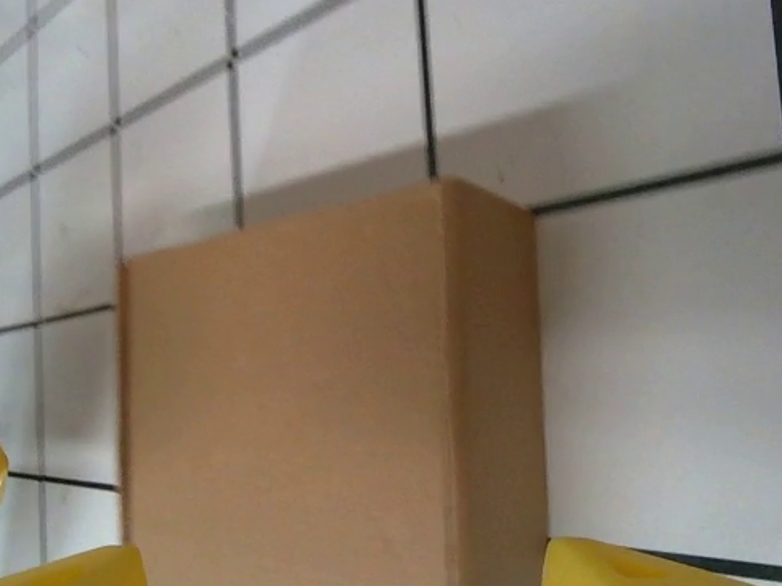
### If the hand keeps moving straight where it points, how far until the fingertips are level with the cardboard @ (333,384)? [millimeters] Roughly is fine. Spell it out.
Eighty-six millimetres

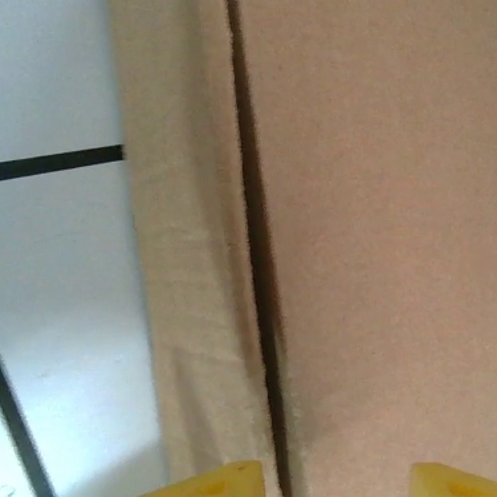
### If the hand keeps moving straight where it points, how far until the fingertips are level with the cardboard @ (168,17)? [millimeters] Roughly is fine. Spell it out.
Fifty millimetres

